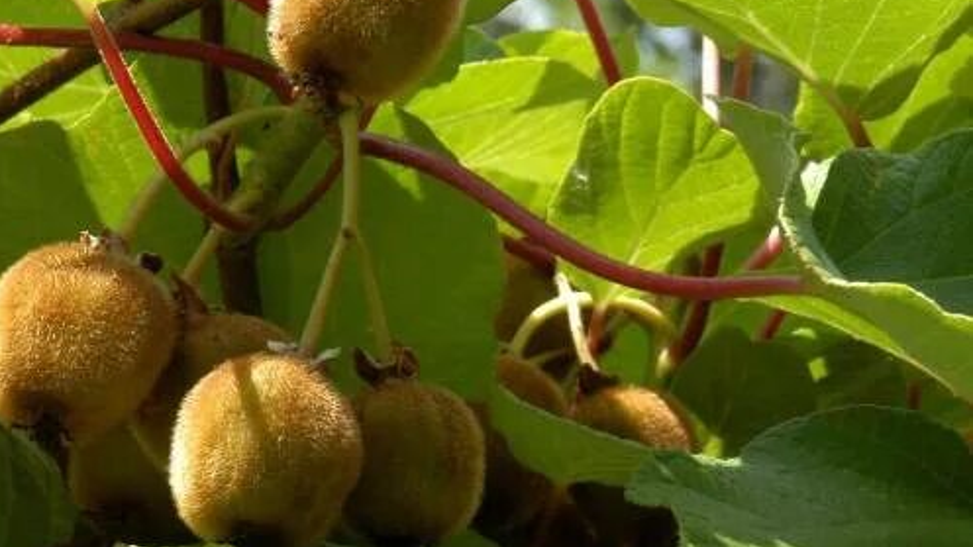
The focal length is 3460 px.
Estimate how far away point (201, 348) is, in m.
0.800
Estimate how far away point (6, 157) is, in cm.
86.6
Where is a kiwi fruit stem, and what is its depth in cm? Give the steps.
Location: (342, 249)
Edges: (350, 106), (377, 355)
Apparent size = sqrt((377 - 350)^2 + (355 - 106)^2) = 250 px
Real size ≈ 5.8 cm
Distance = focal length * real size / apparent size = 3460 * 5.8 / 250 = 80.3 cm
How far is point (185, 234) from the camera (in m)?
0.882
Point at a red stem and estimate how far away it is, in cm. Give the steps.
Location: (573, 246)
Edges: (361, 144), (805, 293)
Apparent size = sqrt((805 - 361)^2 + (293 - 144)^2) = 468 px
Real size ≈ 11.1 cm
Distance = focal length * real size / apparent size = 3460 * 11.1 / 468 = 82.1 cm
